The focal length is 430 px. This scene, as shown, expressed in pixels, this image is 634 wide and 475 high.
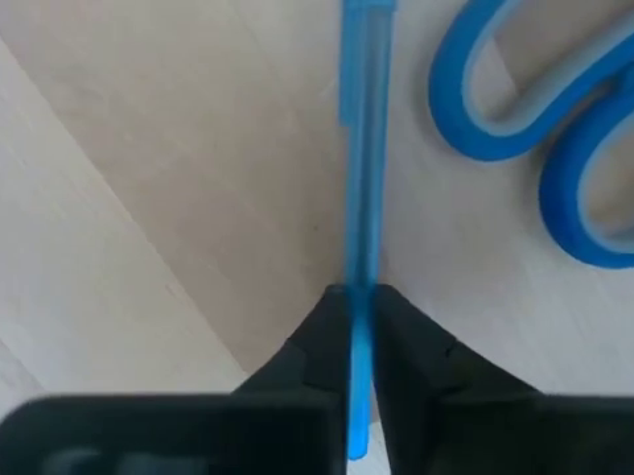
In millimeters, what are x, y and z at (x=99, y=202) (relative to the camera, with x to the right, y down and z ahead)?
(-44, -7, 88)

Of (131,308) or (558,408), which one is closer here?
(558,408)

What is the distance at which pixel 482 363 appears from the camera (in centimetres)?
6.6

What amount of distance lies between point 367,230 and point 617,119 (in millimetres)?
53

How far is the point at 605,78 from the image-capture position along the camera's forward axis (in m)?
0.081

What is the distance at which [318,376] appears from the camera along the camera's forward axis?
6.2 cm

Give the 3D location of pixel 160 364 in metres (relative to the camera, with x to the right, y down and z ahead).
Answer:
(-0.036, 0.029, 0.098)

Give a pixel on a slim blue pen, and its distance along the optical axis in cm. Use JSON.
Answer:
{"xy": [362, 157], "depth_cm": 8.8}

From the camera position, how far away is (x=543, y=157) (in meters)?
0.090

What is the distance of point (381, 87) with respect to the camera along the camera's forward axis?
85 millimetres

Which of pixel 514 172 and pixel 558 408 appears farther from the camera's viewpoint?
pixel 514 172

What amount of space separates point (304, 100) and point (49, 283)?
66 mm

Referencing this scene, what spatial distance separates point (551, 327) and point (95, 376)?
0.350 ft

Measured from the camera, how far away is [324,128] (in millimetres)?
86

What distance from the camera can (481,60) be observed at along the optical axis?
0.277 feet

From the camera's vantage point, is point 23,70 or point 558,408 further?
point 23,70

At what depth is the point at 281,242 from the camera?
0.092 m
